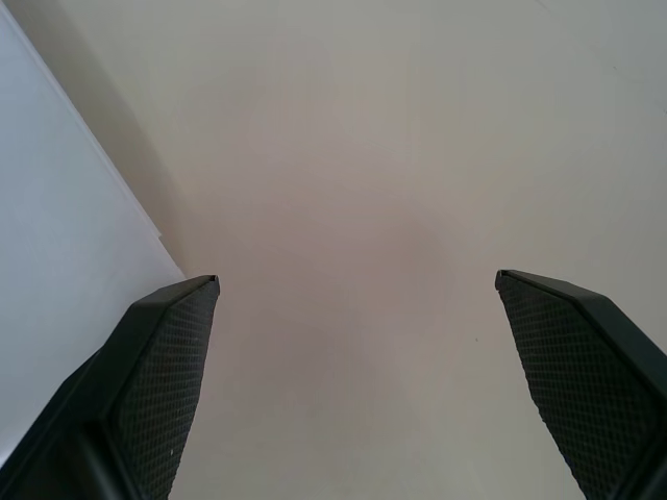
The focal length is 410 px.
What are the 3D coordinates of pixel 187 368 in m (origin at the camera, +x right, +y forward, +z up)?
(-0.027, 0.079, -0.023)

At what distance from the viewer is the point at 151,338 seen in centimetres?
6.4

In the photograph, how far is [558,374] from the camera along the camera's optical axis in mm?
76

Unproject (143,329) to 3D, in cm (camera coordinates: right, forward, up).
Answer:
(-3.0, 6.6, -1.3)

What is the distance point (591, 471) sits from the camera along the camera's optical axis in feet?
0.220

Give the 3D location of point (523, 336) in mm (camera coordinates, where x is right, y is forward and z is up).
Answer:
(43, 90, -19)

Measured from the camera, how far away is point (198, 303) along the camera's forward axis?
0.285 ft

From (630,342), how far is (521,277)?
29mm

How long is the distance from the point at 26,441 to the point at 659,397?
86 mm

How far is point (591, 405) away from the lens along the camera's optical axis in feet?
0.223

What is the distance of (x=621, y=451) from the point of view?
61mm

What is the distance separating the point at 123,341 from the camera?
0.064 m

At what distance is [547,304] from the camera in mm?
77

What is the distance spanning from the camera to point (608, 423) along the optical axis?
0.211ft
